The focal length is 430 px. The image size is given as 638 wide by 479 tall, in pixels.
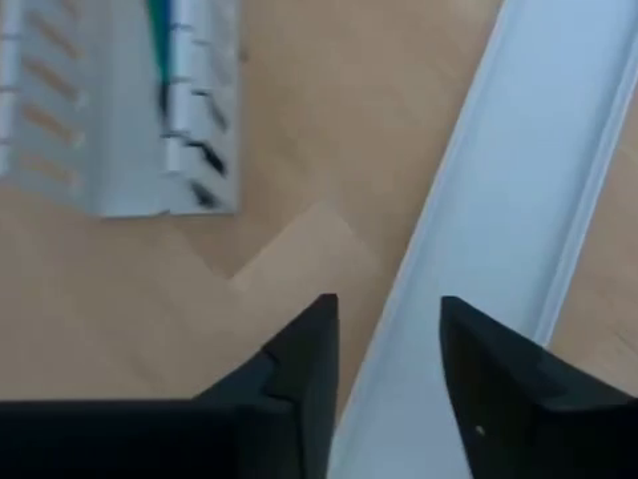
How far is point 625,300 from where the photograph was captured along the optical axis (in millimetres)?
139

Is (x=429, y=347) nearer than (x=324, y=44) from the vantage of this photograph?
Yes

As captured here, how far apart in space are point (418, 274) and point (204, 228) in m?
0.078

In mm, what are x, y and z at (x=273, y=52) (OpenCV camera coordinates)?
(-18, -72, 168)

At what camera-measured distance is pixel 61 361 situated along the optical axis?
0.155 meters

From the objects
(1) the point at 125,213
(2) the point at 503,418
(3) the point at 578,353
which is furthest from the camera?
(1) the point at 125,213

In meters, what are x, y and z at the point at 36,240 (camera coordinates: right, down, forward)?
(-0.105, 0.000, 0.164)

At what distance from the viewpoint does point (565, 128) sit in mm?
150

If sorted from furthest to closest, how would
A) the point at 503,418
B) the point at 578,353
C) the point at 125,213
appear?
the point at 125,213
the point at 578,353
the point at 503,418

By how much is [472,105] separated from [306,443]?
13.5 cm

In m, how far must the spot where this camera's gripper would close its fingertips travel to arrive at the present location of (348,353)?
0.042

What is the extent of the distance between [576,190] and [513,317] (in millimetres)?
49

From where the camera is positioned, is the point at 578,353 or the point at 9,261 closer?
the point at 578,353

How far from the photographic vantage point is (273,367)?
0.069m

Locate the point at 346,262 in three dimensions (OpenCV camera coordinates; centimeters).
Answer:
(1.0, 0.8, 15.1)

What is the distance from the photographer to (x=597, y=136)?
0.485 ft

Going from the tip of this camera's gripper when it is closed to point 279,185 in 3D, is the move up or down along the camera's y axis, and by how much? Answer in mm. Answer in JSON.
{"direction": "up", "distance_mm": 38}

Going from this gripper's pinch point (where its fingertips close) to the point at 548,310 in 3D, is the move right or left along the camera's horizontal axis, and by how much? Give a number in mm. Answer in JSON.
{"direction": "right", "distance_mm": 60}

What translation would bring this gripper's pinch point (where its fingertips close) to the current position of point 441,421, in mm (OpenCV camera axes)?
(24, 40, 28)

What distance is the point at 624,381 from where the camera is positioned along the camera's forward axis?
13.4 centimetres

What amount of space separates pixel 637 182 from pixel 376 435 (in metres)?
0.125

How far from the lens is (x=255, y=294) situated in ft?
0.500

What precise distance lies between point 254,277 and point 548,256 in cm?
10.1

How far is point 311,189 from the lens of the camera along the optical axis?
15.7 cm

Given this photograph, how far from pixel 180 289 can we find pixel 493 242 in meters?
0.111

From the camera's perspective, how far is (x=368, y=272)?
0.491 feet
